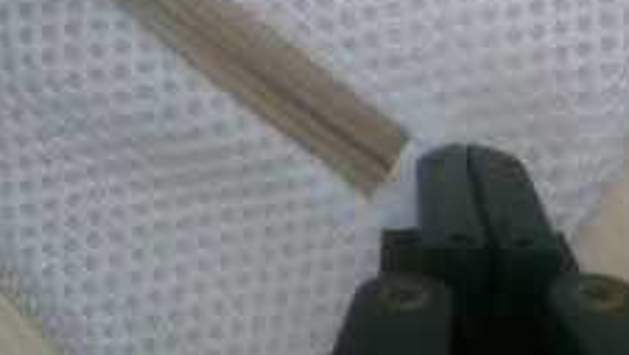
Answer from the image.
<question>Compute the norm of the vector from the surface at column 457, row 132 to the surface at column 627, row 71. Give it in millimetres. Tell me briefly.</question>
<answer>33 millimeters</answer>
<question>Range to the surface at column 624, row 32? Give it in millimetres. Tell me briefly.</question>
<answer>Roughly 101 millimeters from the viewpoint.</answer>
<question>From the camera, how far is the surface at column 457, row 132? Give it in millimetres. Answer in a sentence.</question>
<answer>I'd estimate 103 millimeters.</answer>
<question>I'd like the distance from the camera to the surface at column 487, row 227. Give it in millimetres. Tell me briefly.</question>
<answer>Depth: 68 millimeters.</answer>
